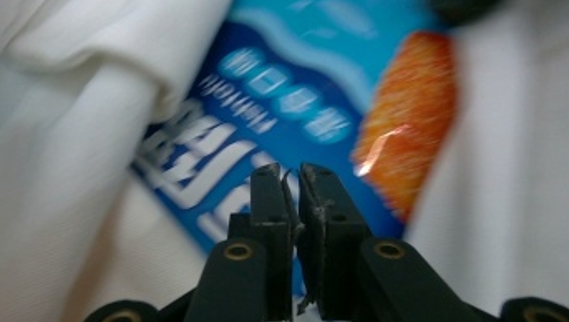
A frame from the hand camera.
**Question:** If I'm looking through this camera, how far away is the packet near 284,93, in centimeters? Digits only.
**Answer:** 15.2

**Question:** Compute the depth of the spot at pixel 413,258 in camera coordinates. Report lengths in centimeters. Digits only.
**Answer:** 6.8

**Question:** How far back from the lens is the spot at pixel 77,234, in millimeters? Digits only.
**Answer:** 118

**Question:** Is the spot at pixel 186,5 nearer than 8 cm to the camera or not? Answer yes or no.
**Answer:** No.

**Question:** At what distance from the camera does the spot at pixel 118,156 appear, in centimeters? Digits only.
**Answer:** 12.8

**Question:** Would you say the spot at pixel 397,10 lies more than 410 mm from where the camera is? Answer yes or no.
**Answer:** No.

